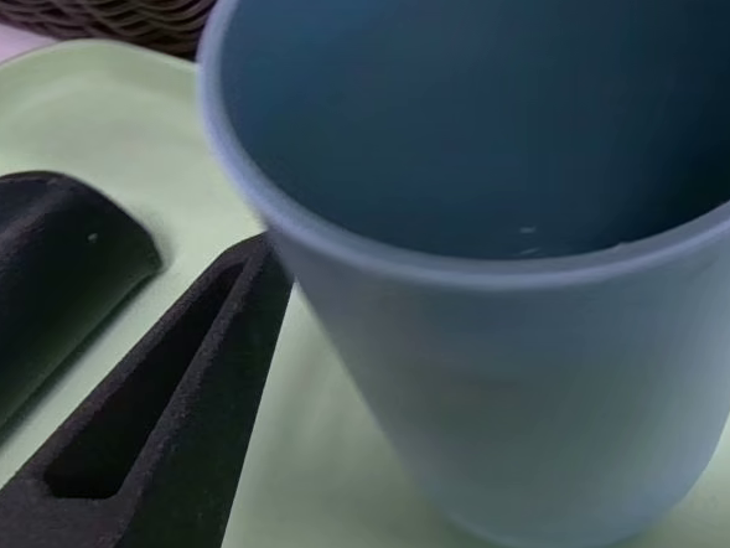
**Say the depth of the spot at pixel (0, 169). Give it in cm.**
It's roughly 25.6 cm from the lens.

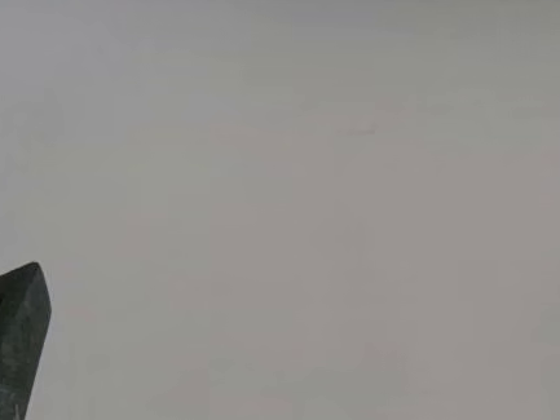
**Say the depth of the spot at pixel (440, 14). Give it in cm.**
It's roughly 38.7 cm from the lens.

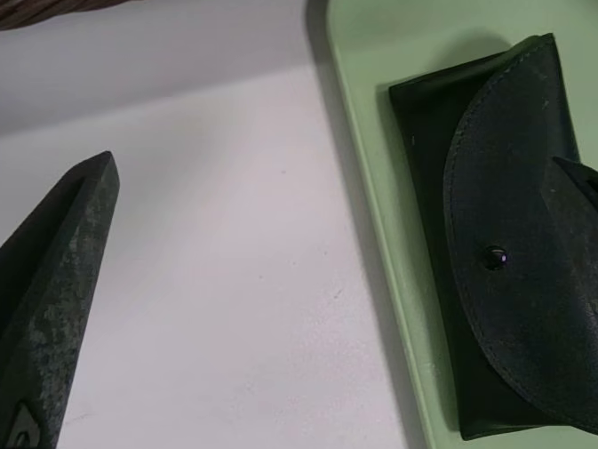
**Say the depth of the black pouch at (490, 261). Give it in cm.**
It's roughly 24.0 cm from the lens.

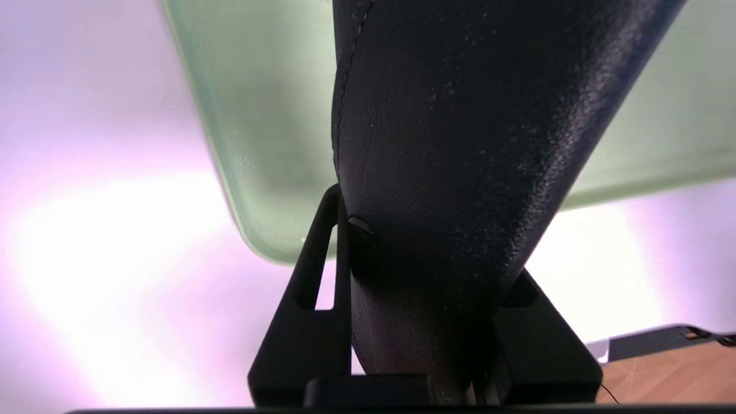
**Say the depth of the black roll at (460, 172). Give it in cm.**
It's roughly 6.8 cm from the lens.

